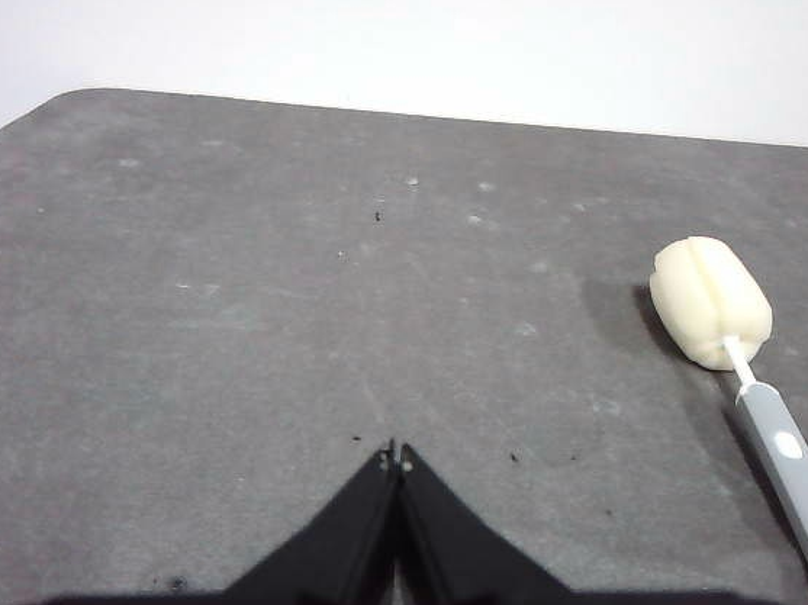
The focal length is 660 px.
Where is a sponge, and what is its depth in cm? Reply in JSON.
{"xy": [708, 299], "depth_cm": 36.4}
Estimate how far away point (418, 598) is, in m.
0.098
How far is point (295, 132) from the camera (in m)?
0.636
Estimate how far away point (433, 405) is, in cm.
32.4
